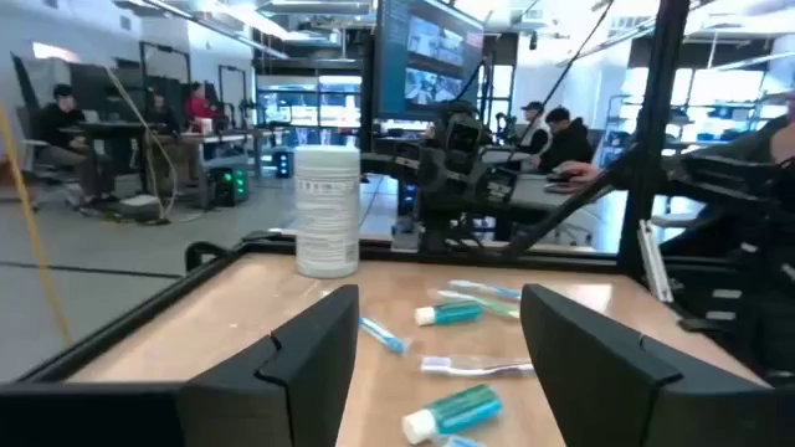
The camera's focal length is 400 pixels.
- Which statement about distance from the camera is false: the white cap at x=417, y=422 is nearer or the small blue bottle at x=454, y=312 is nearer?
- the small blue bottle is nearer
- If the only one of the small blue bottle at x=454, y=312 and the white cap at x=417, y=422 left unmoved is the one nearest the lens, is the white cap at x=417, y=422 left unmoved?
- yes
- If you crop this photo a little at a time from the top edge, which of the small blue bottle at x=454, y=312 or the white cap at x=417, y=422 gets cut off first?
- the small blue bottle
